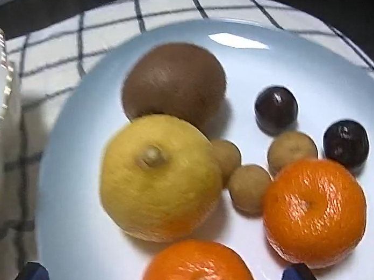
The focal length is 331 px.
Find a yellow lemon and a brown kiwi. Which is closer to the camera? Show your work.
Yellow lemon: at (160, 179), depth ~ 11.8 cm
Brown kiwi: at (174, 85), depth ~ 16.6 cm
Compare the depths: 11.8 < 16.6
Answer: yellow lemon
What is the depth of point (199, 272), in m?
0.12
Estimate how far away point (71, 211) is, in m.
0.17
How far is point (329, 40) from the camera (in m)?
0.26
